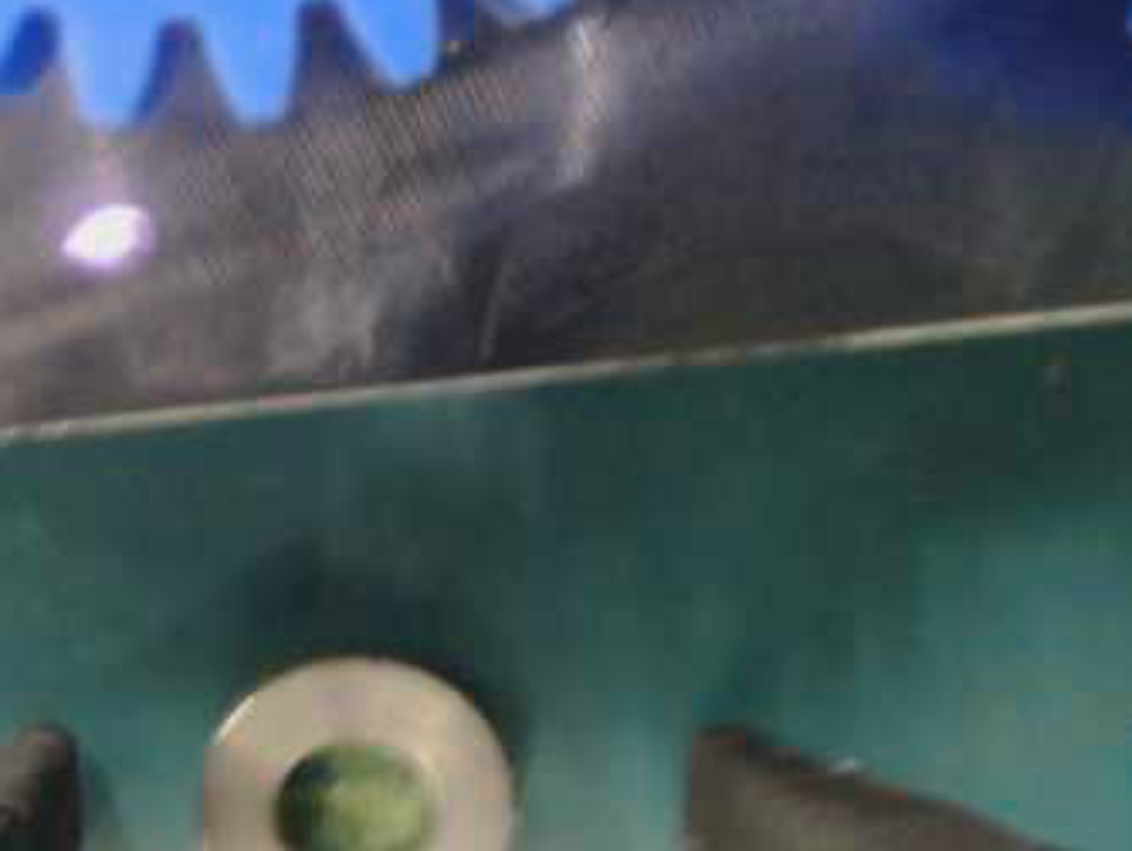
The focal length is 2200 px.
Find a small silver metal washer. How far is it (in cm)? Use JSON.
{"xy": [357, 812], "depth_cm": 17.3}
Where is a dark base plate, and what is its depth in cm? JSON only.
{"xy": [530, 218], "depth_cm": 13.8}
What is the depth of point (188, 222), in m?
0.139
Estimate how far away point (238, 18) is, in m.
0.094
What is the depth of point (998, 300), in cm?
13.8
